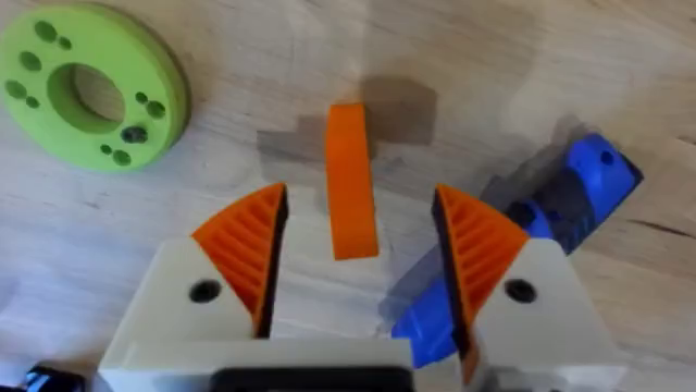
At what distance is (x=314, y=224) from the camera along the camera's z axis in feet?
0.917

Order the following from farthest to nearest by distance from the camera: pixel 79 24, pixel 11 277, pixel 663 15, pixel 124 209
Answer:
pixel 11 277
pixel 124 209
pixel 663 15
pixel 79 24

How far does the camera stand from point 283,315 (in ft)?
1.063

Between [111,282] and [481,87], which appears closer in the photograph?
[481,87]

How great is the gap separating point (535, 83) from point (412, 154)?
83 mm

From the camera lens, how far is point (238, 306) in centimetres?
14.0

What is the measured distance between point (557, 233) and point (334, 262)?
0.497 feet

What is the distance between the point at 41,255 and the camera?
0.943 ft

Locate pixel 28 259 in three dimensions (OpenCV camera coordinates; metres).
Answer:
(-0.236, 0.051, 0.289)

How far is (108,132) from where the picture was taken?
22.0 cm

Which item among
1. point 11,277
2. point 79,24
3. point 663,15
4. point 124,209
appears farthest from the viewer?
point 11,277

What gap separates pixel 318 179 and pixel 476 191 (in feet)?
0.352

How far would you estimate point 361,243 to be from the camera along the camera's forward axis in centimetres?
17.0

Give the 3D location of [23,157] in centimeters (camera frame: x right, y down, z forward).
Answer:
(-20.7, -2.1, 24.9)

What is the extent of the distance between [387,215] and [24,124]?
0.718 feet

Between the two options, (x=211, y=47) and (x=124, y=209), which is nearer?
(x=211, y=47)

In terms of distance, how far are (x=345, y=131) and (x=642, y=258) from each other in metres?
0.261

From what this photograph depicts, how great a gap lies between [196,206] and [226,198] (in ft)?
0.073

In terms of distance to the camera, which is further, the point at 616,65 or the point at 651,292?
the point at 651,292

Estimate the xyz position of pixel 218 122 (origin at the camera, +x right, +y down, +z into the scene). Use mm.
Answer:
(-81, -41, 241)

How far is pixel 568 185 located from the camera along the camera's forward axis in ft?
0.776

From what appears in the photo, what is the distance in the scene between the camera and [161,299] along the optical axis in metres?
0.141

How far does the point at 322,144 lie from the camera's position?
250 millimetres
